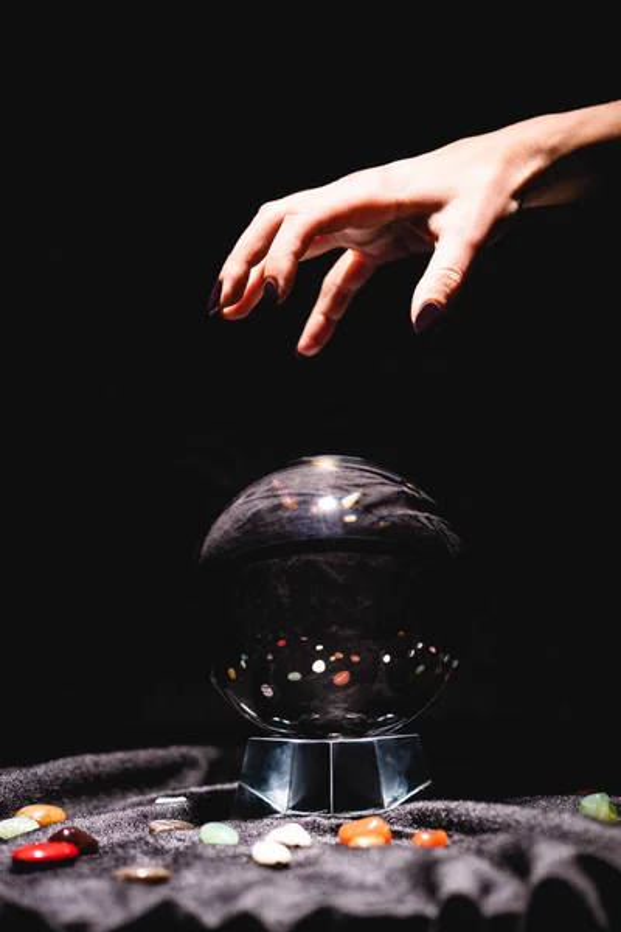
approx. length of the red stone at pixel x=45, y=855 ... 2.8 cm
closest between the transparent pedestal base and the red stone at pixel x=45, y=855 ... the red stone
Euclidean distance the glass ball stand at pixel x=333, y=632 to the transparent pedestal base at pixel x=329, y=775 ... 7.9 cm
width across the glass ball stand at pixel x=333, y=632 ... 12.9 cm
